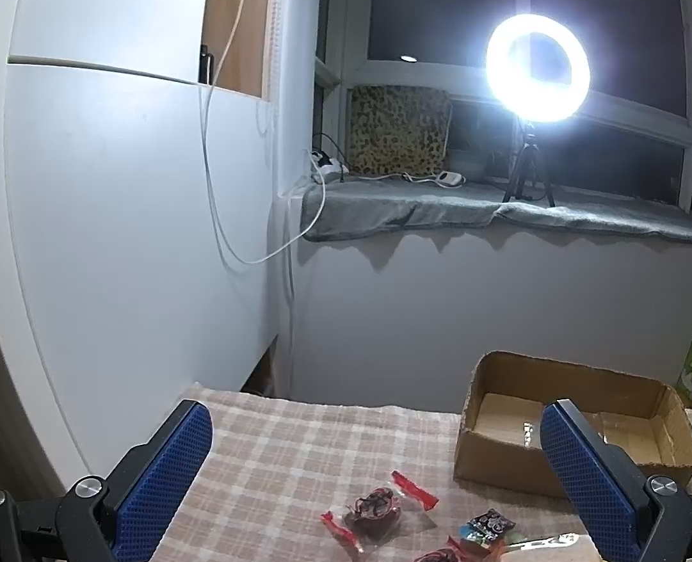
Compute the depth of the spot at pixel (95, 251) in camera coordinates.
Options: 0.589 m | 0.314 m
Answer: 0.314 m
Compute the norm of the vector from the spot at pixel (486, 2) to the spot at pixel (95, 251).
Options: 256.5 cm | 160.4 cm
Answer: 160.4 cm
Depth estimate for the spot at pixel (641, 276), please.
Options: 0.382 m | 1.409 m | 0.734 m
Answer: 0.734 m
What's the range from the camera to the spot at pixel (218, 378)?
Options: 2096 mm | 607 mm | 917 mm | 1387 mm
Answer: 607 mm
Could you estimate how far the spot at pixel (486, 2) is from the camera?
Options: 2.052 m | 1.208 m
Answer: 1.208 m
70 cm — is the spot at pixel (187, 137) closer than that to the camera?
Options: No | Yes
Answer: Yes
